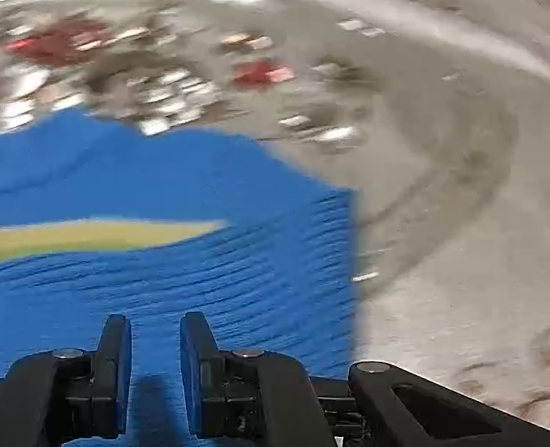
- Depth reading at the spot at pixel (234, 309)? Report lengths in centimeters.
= 20.7
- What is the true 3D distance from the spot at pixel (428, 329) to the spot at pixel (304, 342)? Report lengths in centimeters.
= 5.4
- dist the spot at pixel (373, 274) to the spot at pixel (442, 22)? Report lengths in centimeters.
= 27.9
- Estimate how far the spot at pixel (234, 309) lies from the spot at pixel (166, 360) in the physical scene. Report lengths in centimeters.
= 3.2
